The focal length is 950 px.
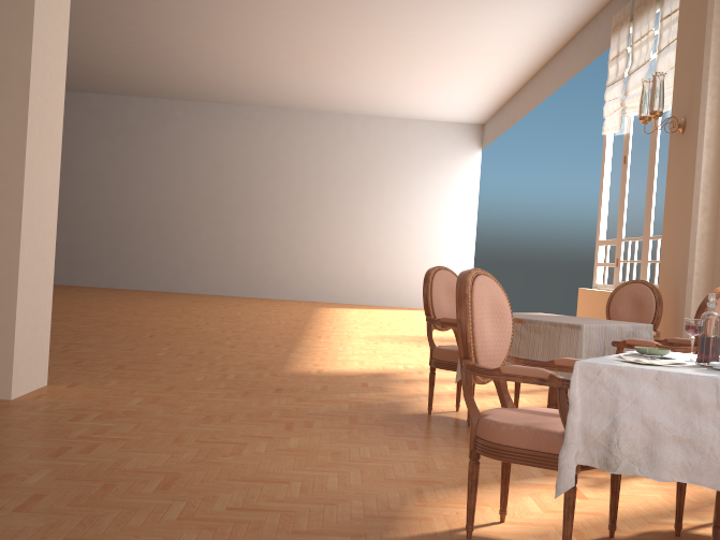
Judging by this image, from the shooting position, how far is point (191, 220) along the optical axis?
2014 centimetres

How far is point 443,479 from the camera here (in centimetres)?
414

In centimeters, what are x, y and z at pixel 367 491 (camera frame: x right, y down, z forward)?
(3, 90, 385)

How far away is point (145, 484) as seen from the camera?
12.3ft

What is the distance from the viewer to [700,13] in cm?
595

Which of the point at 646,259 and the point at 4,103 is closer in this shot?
the point at 4,103

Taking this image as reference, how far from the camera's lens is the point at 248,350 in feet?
30.0

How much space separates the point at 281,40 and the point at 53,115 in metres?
8.19

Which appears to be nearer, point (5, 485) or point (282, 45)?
point (5, 485)

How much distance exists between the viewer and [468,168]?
2021cm

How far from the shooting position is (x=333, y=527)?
3.29 metres

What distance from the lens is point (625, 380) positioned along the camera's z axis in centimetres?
270

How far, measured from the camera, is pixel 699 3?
5.98 meters

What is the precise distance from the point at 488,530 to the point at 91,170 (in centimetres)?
1802

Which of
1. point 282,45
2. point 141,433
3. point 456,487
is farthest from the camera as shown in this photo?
point 282,45

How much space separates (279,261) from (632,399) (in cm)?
1767

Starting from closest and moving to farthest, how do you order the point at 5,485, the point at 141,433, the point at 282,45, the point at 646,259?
1. the point at 5,485
2. the point at 141,433
3. the point at 646,259
4. the point at 282,45

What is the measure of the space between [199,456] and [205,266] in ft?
52.7

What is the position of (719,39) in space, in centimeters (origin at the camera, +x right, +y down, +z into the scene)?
(222, -143, 580)

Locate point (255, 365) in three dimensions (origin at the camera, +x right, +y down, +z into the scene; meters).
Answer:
(-0.86, 0.80, 7.96)

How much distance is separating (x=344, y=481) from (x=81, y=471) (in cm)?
107

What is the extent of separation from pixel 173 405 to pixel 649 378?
3619mm

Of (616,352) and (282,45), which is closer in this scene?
(616,352)
